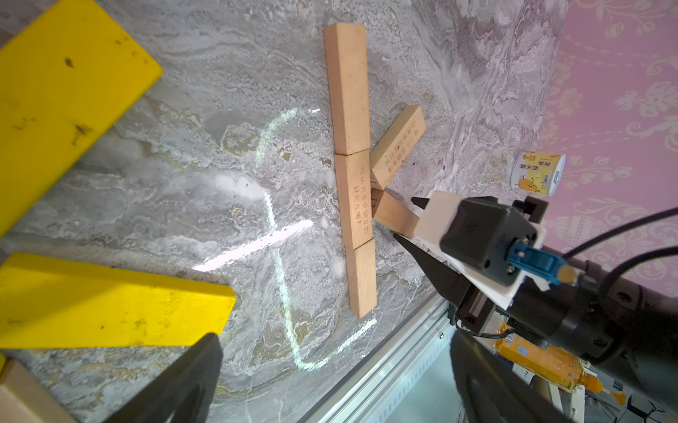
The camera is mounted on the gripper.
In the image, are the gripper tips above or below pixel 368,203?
below
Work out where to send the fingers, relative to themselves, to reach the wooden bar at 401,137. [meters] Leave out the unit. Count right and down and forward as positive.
[0.056, -0.047, 0.146]
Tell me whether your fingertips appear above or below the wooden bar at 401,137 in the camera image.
below
